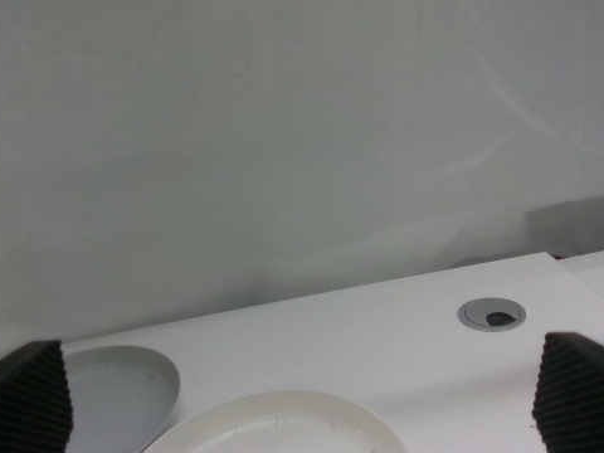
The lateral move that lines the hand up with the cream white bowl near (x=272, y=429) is 1.3 cm left.
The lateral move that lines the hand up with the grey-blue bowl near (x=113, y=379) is 15.8 cm left.
